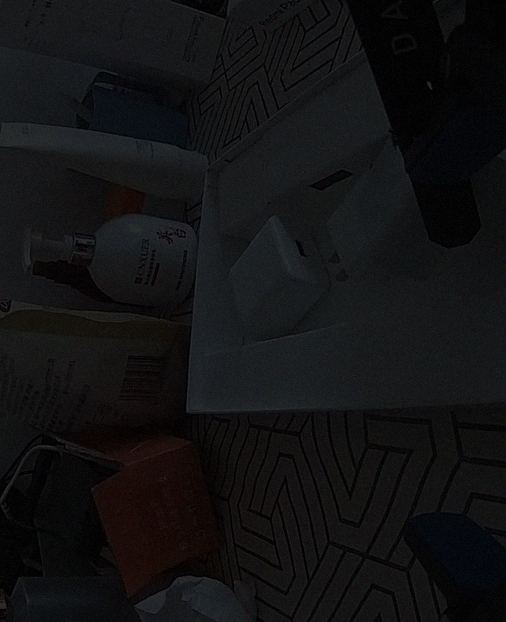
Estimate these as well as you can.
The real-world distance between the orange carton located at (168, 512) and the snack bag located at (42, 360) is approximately 13.5 centimeters.
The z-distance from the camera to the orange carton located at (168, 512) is 38.1 centimeters.
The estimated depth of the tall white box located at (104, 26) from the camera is 48.6 centimeters.
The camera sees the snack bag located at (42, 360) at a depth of 37.9 centimeters.
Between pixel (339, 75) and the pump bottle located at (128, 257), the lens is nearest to pixel (339, 75).
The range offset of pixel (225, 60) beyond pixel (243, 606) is 17.7 centimeters.
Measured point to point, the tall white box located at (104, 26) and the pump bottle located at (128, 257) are 22.4 centimeters apart.
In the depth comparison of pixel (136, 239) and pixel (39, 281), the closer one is pixel (136, 239).
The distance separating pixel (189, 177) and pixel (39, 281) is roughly 18.6 centimeters.
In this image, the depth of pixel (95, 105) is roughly 52.2 centimeters.
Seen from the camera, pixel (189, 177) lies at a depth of 50.5 centimeters.
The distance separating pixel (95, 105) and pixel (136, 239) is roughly 15.6 centimeters.
